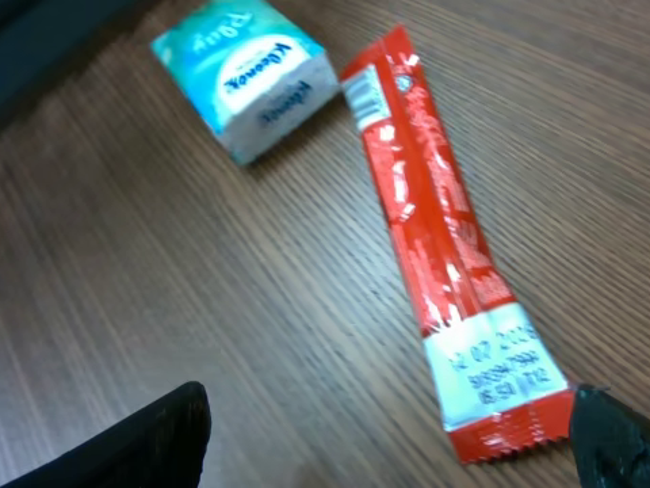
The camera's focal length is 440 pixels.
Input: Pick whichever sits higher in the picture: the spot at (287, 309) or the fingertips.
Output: The spot at (287, 309).
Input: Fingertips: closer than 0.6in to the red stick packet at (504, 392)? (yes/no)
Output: No.
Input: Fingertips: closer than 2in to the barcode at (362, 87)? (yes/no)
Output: No.
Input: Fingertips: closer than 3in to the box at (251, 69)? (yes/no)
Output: No.
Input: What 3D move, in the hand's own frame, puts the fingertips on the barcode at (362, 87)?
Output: Left by 0.5in, up by 2.2in, forward by 4.4in.
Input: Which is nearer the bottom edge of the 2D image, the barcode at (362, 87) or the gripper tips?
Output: The gripper tips.
